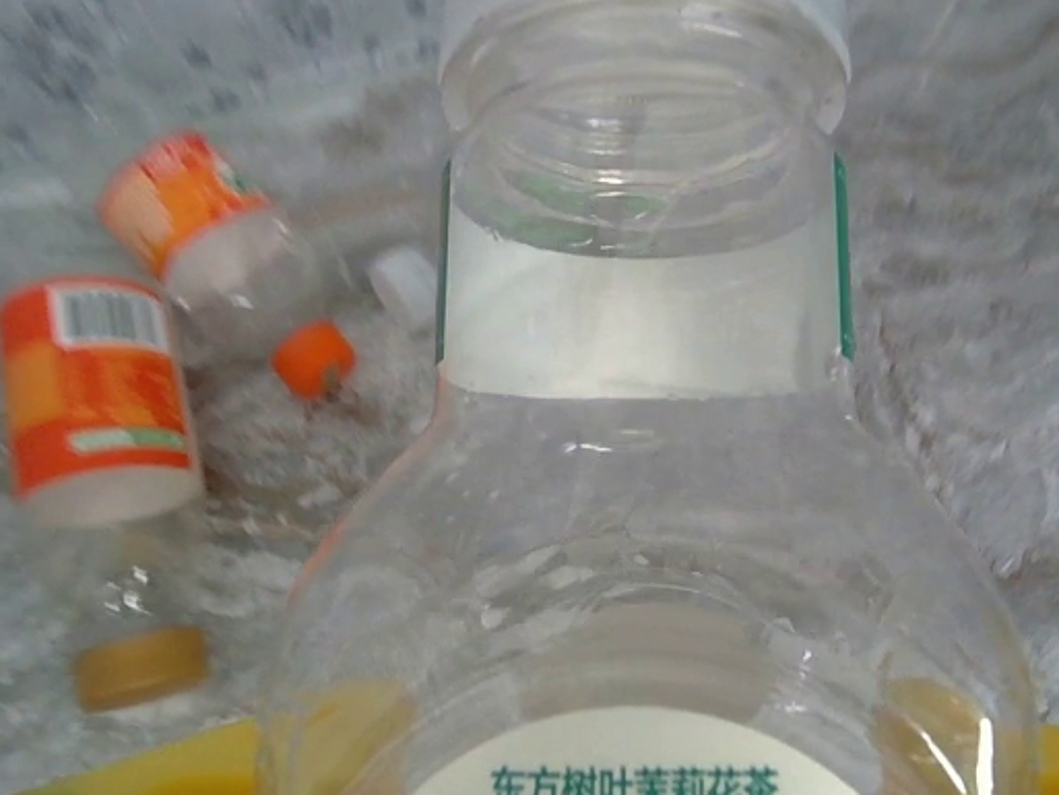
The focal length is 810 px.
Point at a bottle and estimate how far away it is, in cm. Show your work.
Pixel: (102, 436)
Endpoints: (67, 276), (152, 702)
Apparent size = √((152 − 67)² + (702 − 276)²) = 434 px
True size ≈ 15.5 cm
Distance = focal length × true size ÷ apparent size = 810 × 15.5 ÷ 434 = 28.9 cm
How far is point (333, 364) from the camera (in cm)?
33.2
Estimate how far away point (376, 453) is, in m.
0.346
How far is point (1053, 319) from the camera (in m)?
0.437
